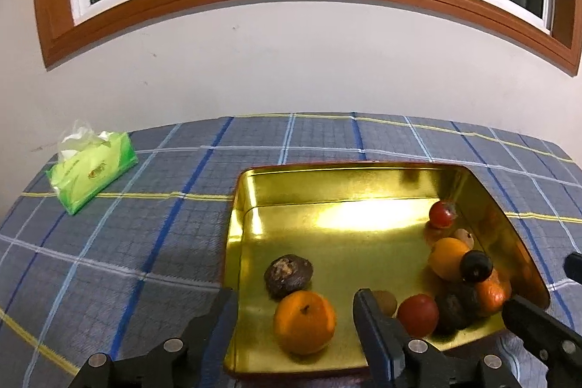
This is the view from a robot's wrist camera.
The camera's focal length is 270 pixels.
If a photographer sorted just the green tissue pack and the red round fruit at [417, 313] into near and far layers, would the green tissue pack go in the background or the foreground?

the background

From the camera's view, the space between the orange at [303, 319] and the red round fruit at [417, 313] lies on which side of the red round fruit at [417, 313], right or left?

left

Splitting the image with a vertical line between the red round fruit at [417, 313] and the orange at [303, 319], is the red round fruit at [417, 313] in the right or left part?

right

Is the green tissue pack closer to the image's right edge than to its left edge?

no

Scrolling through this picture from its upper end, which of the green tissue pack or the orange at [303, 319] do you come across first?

the green tissue pack

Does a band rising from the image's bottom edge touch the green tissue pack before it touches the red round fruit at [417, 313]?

no

